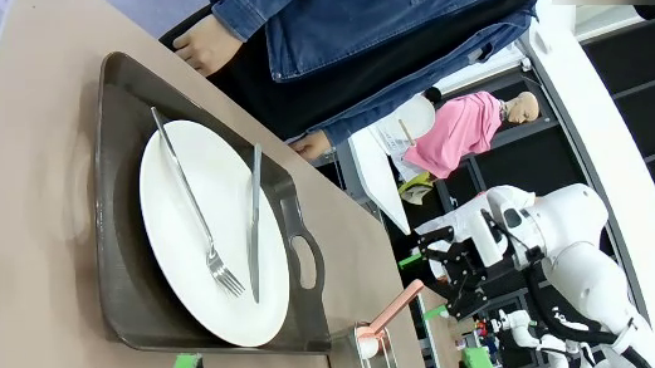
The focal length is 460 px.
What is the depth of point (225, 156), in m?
0.538
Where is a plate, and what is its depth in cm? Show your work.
Pixel: (219, 176)
Edge pixels: (165, 125), (262, 343)
Size in pixels = sqrt((262 - 165)**2 + (343 - 125)**2) = 239 px
Real size ~ 24.7 cm
Distance = focal length * real size / size in pixels = 460 * 24.7 / 239 = 47.5 cm
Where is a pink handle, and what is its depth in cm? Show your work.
Pixel: (400, 299)
Edge pixels: (369, 333), (422, 281)
Size in pixels = sqrt((422 - 369)**2 + (333 - 281)**2) = 74 px
Real size ~ 11.5 cm
Distance = focal length * real size / size in pixels = 460 * 11.5 / 74 = 71.5 cm
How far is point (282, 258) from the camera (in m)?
0.582
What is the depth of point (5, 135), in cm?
26.9
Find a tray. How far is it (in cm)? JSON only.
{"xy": [143, 312], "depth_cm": 35.0}
